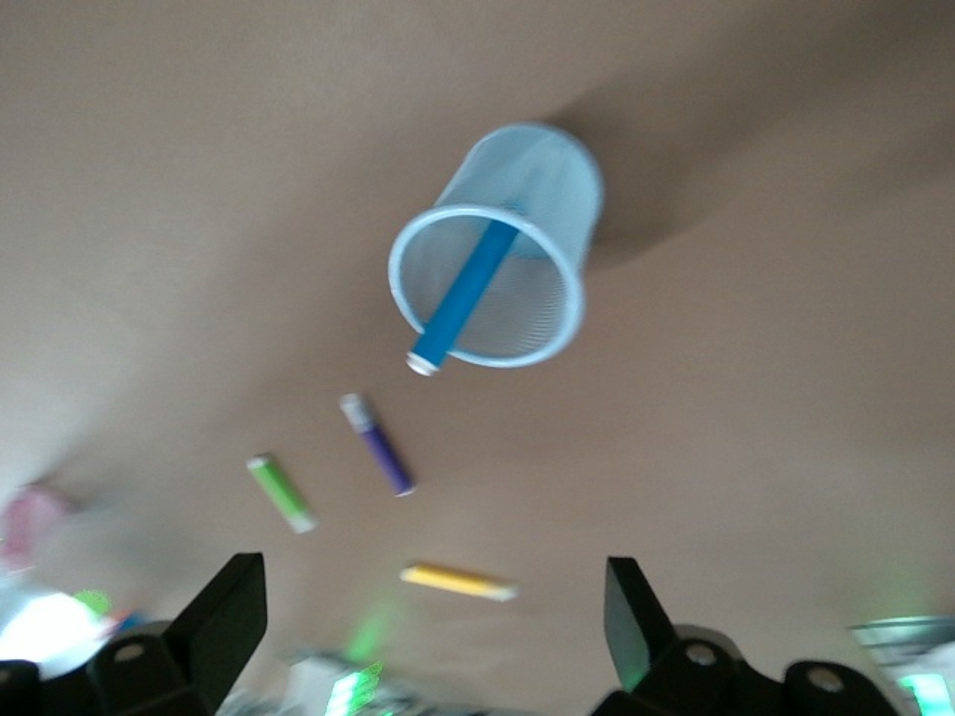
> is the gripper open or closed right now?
it's open
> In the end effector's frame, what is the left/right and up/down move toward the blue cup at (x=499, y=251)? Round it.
right: 0.02 metres, up: 0.10 metres
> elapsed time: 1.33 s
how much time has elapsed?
1.33 s
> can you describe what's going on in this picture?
a light blue mesh cup is lying on its side on a brownish surface with a blue marker-like stick in its opening. a purple, a green and a yellow stick with pale ends are scattered nearby. black gripper fingers show at the bottom, with some blurry, brightly lit things near the lower edges.
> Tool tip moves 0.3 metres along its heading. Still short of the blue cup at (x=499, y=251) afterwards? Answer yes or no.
no
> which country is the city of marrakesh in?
morocco
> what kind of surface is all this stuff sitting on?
it's a plain, flat brownish-beige surface.
